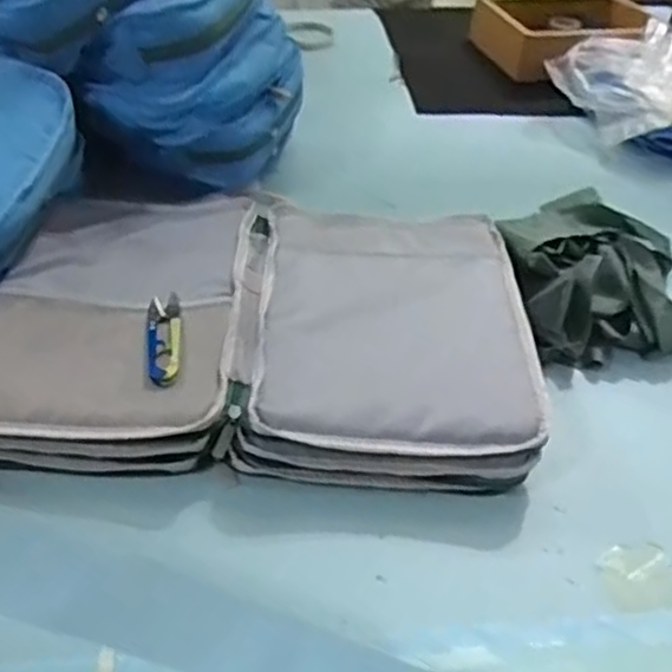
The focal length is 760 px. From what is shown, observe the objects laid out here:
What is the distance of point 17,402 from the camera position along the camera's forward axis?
0.57 metres

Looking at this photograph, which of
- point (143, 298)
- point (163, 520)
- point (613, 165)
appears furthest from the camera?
point (613, 165)

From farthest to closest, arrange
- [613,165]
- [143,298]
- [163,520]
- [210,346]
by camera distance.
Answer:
[613,165] > [143,298] > [210,346] > [163,520]

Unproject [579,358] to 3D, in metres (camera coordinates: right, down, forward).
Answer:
(0.213, 0.021, 0.680)

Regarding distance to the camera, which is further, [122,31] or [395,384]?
[122,31]

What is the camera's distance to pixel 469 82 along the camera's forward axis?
1178 mm

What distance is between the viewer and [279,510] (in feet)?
1.78

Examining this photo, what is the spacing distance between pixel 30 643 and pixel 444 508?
11.70 inches

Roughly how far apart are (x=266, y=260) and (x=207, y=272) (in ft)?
0.20

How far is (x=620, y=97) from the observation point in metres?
0.97

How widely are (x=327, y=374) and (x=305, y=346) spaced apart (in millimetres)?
31

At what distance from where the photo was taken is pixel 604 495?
0.57 meters

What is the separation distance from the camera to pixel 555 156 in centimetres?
97.1

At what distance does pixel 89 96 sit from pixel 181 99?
0.328 ft

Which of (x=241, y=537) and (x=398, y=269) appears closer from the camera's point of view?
(x=241, y=537)

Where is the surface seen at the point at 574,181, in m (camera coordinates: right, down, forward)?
(0.286, -0.184, 0.953)

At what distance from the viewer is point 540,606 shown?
506 millimetres

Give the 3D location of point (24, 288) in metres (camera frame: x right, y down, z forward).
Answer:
(-0.262, -0.039, 0.631)

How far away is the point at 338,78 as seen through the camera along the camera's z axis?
1.05 meters

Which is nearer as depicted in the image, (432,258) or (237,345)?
(237,345)

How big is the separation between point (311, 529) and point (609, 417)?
27.6 cm

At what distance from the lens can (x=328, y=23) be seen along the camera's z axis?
1200mm

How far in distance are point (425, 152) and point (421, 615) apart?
66.2 cm
